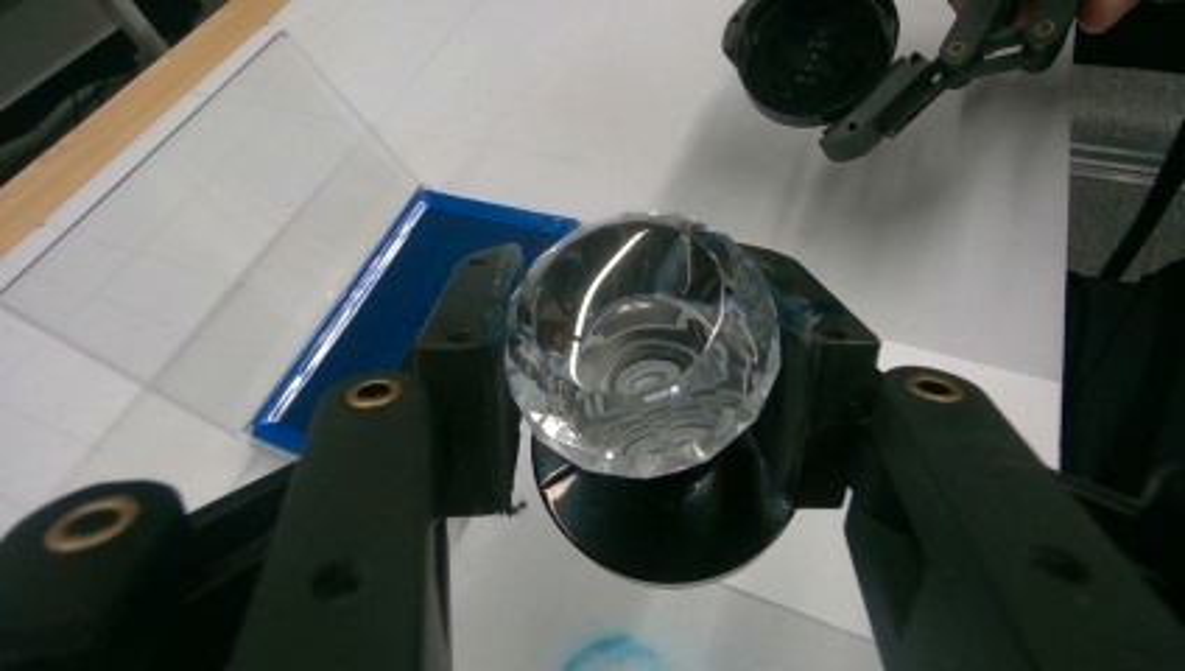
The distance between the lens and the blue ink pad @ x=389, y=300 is 25 cm.
